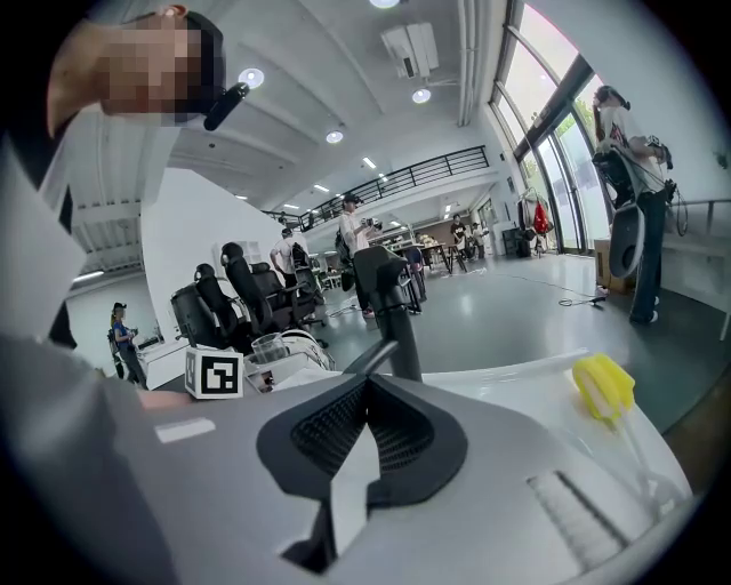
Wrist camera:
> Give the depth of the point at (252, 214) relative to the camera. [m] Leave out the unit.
3.527
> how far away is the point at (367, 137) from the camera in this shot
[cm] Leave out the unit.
495.4
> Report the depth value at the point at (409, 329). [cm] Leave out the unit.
20.6
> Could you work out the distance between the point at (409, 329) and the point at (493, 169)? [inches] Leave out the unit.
247.6
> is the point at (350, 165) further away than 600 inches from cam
No.
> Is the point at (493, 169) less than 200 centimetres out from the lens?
No.
